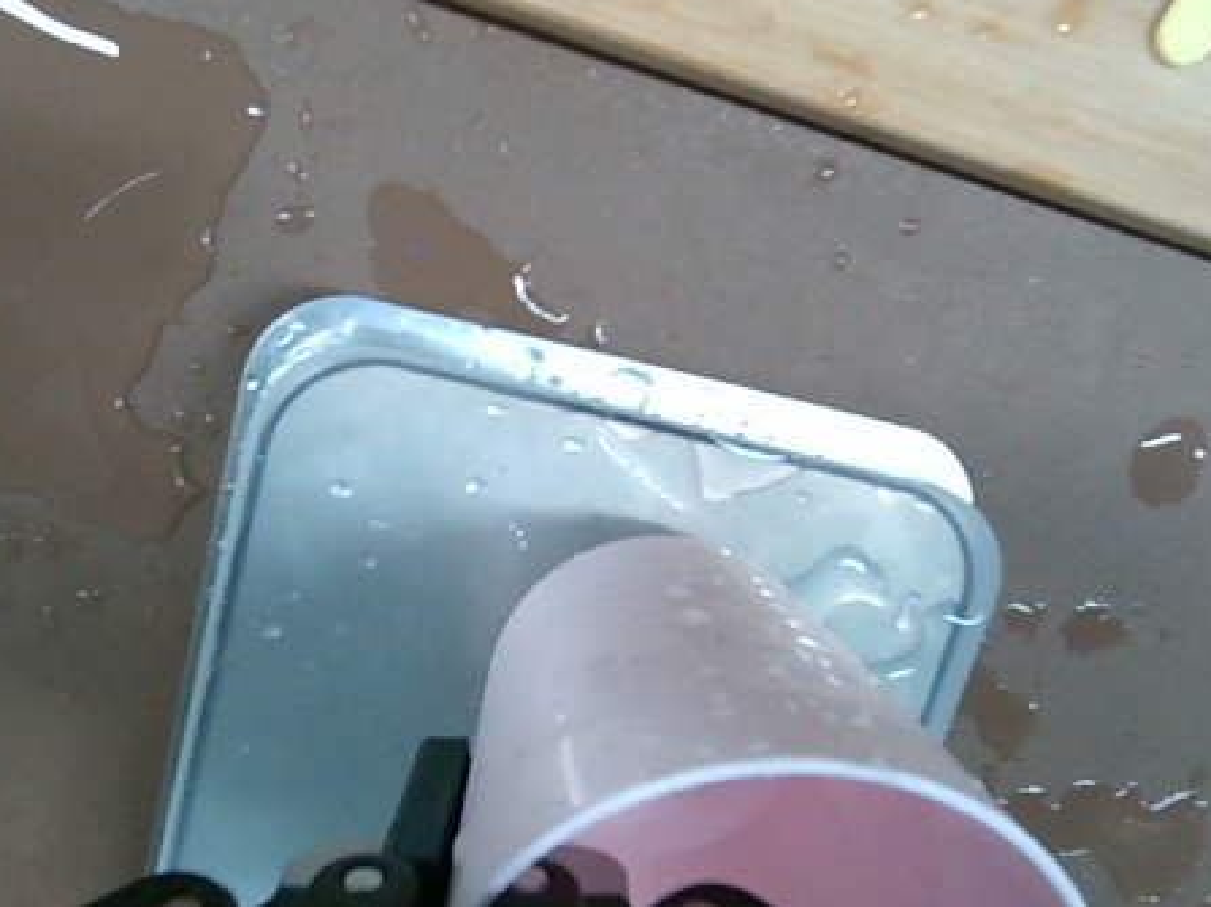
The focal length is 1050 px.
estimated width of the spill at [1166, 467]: 1.9 cm.
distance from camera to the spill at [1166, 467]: 23.8 cm.
